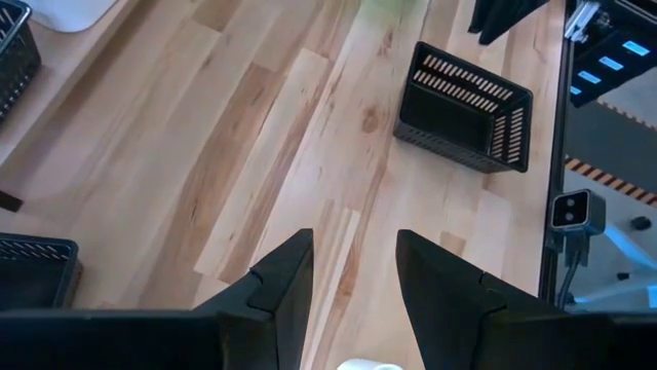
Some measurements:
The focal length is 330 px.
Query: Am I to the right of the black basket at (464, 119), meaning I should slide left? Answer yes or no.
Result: No.
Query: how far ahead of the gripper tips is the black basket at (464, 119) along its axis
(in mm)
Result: 335 millimeters or so.
